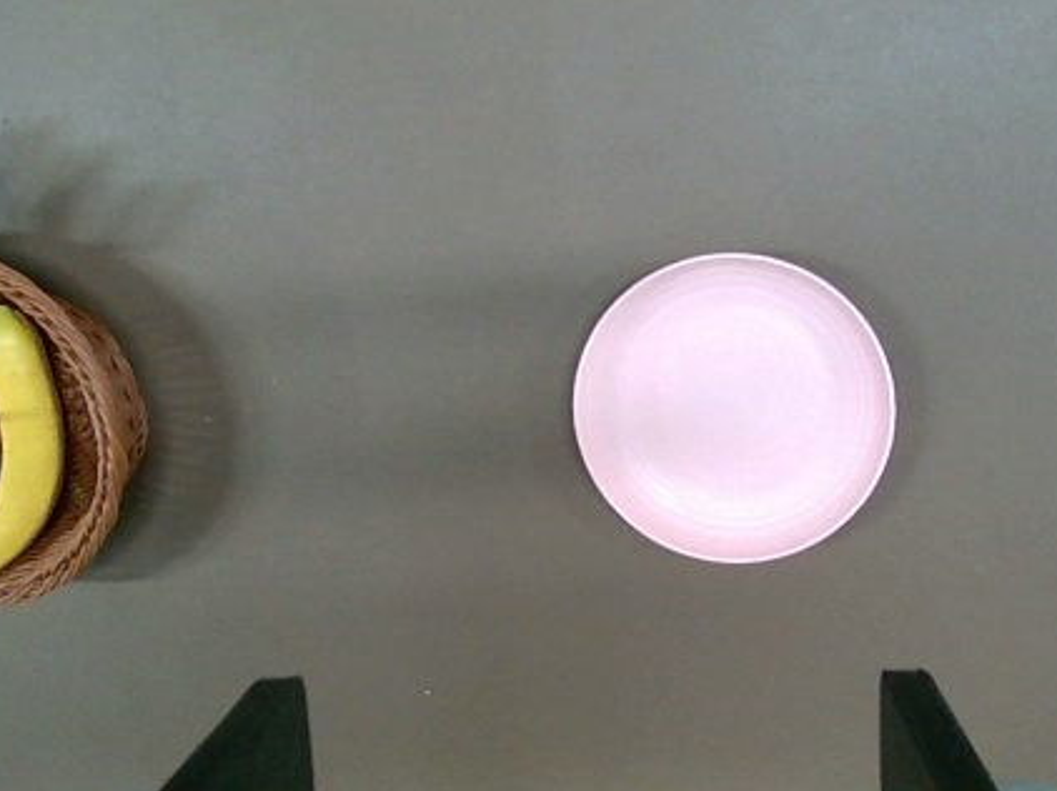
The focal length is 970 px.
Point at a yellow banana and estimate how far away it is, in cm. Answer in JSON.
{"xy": [11, 521], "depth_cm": 63.0}
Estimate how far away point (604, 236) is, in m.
0.605
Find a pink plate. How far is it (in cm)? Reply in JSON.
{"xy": [735, 384], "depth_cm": 60.1}
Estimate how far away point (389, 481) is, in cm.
65.9
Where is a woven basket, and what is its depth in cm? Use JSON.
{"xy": [106, 411], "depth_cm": 59.9}
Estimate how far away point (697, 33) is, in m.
0.573
